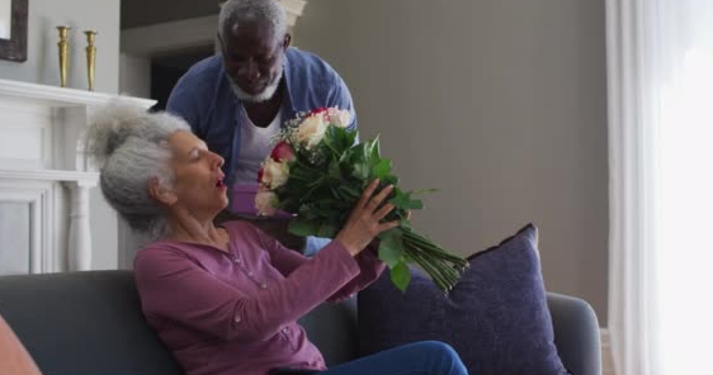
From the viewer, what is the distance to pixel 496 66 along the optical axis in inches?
173

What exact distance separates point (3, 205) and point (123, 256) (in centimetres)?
240

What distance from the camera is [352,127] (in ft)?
7.88

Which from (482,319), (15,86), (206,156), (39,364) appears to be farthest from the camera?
(15,86)

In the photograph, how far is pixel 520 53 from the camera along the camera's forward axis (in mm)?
4341

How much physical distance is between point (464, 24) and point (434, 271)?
2754mm

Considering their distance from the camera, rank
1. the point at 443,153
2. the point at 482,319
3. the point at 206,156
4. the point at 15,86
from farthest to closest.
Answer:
the point at 443,153 > the point at 15,86 > the point at 482,319 > the point at 206,156

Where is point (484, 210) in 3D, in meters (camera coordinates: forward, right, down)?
(4.41, 0.63, 0.12)

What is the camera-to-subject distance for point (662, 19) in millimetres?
3884

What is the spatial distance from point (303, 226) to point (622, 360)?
2564mm

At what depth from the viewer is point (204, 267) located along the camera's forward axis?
1.82 meters

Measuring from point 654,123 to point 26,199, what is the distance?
2.83m

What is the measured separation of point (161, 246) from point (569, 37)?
292 centimetres

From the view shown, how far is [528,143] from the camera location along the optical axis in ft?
14.2

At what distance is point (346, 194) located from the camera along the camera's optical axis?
1.82m

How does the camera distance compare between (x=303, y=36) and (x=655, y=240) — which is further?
(x=303, y=36)

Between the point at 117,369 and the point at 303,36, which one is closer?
the point at 117,369

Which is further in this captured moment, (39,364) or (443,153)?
(443,153)

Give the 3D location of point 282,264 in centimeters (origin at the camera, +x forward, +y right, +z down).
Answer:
(212, -18, 18)

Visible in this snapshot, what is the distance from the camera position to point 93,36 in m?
4.37

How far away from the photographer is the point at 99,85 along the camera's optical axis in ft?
15.3

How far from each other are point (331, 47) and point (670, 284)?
219cm

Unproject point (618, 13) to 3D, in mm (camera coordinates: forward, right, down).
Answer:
(4004, 1170, -779)
